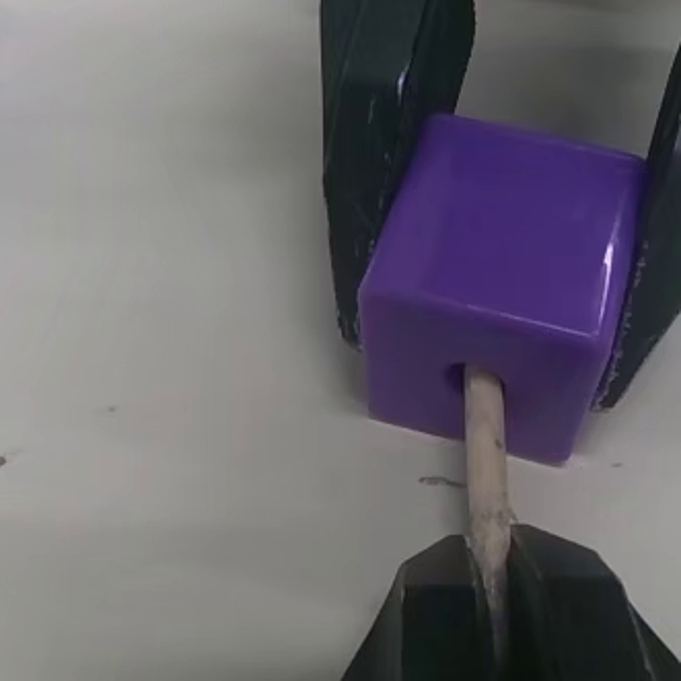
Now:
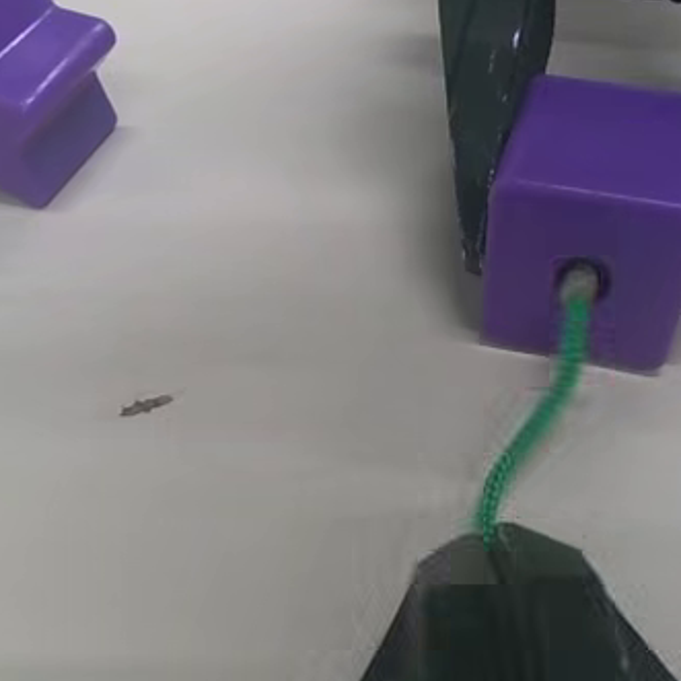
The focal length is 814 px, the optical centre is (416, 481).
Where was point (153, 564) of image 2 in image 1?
out of view
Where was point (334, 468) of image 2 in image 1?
[175, 564]
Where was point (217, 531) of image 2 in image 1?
[39, 639]
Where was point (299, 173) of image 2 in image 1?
[176, 165]
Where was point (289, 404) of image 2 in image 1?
[134, 478]
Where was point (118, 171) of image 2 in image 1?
out of view
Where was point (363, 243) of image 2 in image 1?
[239, 266]
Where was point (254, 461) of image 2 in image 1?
[88, 551]
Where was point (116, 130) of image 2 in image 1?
out of view
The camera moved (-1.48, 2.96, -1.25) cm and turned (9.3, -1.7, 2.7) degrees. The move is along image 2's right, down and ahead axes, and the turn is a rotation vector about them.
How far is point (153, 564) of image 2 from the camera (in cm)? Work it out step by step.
In image 1: out of view, so can't triangulate
Depth by eye ≈ 10.2 cm
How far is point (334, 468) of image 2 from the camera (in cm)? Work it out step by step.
In image 1: (175, 564)
Lens distortion: small
Without the rotation = (175, 564) rotated by (-9.3, 1.7, -2.7) degrees = (201, 711)
Disparity in y = 711 - 468 = 243 px
Pixels from centre = 711 - 481 = 230 px
Depth = (focal length * move down - pixels from centre * move ahead) / disparity = (814 * 2.96 - 230 * (-1.25)) / 243 = (2409.44 - (-287.5)) / 243 = 2696.94 / 243 = 11.1 cm
